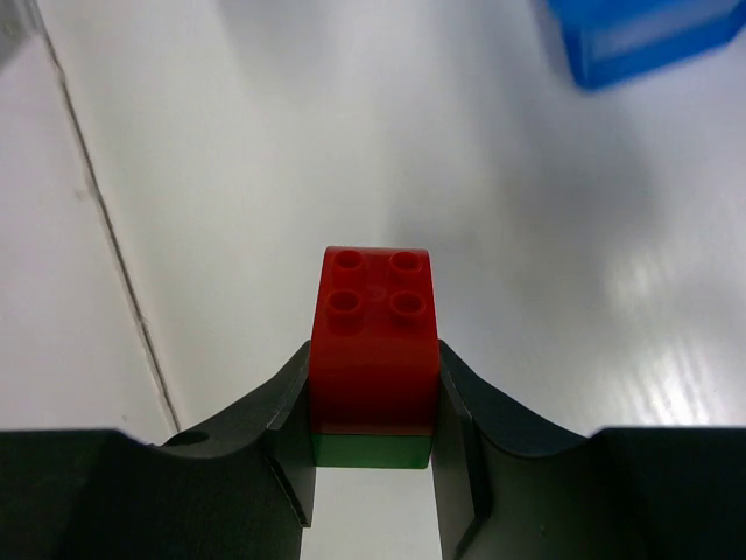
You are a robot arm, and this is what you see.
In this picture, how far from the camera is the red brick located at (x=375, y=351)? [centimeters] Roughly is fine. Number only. 11
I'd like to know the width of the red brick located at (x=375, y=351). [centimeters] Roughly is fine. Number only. 3
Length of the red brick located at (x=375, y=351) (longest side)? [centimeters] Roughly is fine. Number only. 5
